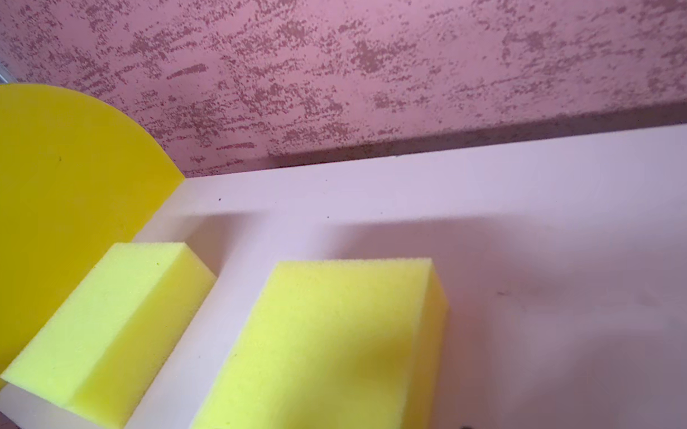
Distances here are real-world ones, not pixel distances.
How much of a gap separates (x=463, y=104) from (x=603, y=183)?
0.152 meters

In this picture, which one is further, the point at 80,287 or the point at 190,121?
the point at 190,121

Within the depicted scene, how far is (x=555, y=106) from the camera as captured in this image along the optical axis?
0.270 metres

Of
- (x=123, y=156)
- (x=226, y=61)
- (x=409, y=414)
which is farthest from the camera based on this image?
(x=226, y=61)

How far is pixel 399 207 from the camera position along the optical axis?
7.75 inches

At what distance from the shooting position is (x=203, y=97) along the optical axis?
1.316 ft

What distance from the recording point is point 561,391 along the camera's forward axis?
0.111m

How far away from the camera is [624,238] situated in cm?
13.7

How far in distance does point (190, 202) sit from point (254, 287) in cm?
13.8

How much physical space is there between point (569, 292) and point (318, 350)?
89mm

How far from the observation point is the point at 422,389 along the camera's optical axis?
11.5cm

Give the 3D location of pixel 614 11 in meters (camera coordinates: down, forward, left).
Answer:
(-0.106, 0.223, -0.152)

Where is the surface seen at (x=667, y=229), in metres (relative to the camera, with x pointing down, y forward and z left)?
(0.005, 0.133, -0.112)

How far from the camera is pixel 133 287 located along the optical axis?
189 mm

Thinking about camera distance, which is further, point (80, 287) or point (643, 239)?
point (80, 287)

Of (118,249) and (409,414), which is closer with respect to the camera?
(409,414)

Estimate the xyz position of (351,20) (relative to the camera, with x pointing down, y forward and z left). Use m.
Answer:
(-0.131, 0.283, -0.005)

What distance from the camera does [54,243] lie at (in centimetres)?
25.6

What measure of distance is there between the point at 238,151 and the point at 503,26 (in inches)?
11.76

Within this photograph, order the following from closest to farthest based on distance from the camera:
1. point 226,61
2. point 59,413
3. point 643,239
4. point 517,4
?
point 643,239, point 59,413, point 517,4, point 226,61

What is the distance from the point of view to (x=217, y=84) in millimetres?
381

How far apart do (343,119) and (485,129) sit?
12.2 centimetres

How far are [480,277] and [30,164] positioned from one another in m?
0.285
